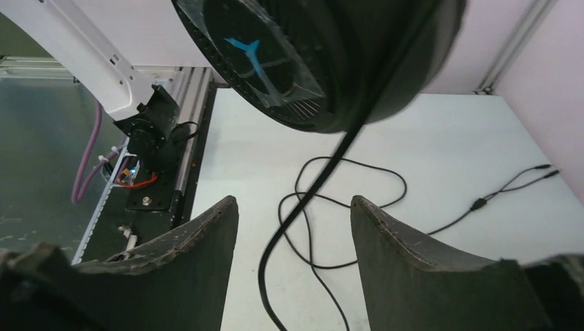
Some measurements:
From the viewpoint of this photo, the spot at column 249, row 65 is 10.1 cm away.
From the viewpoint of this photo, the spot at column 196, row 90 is 68.2 cm away.
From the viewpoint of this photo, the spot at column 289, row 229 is 48.0 cm away.
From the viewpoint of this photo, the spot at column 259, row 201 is 51.0 cm away.
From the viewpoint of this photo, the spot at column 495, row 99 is 72.1 cm away.
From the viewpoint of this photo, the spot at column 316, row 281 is 43.0 cm away.
